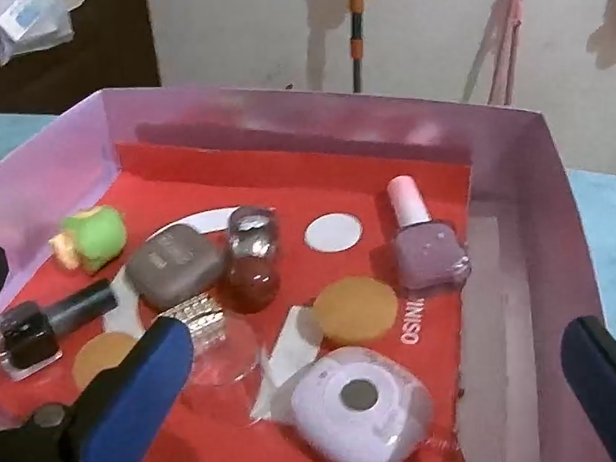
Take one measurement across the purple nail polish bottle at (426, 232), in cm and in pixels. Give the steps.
Real size ≈ 3.0 cm
Opposite edges: (395, 236), (454, 229)
Apparent size = √((454 - 395)² + (236 - 229)²) = 59 px
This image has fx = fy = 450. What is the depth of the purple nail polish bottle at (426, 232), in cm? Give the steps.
Depth = focal length × real size / apparent size = 450 × 3.0 / 59 = 22.9 cm
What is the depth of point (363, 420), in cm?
14.2
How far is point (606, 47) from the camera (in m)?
1.045
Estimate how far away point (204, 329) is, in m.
0.178
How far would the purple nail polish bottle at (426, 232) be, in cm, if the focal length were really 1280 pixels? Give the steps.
Depth = focal length × real size / apparent size = 1280 × 3.0 / 59 = 65.1 cm
